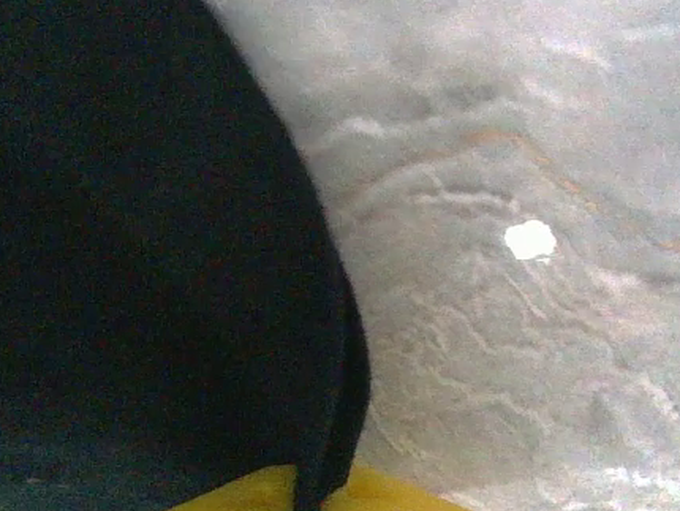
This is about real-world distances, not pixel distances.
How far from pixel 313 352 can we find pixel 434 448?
25 millimetres

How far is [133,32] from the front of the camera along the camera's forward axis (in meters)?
0.06

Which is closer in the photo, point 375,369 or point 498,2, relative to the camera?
point 498,2

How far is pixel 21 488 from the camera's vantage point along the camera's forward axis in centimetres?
8.9

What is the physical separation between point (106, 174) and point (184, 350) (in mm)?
25

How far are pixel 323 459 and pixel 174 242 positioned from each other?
3.7 centimetres

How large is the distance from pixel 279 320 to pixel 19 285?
0.108ft

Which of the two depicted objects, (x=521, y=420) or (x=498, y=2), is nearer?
(x=498, y=2)

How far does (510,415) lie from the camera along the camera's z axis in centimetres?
8.8

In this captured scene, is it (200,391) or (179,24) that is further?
(200,391)

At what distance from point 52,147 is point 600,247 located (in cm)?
6.5

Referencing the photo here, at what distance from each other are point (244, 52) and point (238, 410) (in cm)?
4.7

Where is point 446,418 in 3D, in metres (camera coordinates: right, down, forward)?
(0.015, 0.023, 0.088)

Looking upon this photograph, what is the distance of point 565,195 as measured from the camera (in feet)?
0.24

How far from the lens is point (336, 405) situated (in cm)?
8.5

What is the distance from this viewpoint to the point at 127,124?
0.07 metres

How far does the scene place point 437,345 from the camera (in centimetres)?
8.1

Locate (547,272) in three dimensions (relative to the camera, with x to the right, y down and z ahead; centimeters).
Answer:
(2.5, 0.2, 7.7)

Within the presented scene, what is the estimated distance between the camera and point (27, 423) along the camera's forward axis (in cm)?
8.3

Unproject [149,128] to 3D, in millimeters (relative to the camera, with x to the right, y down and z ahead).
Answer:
(-21, -14, 67)

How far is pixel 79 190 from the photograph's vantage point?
0.07 m
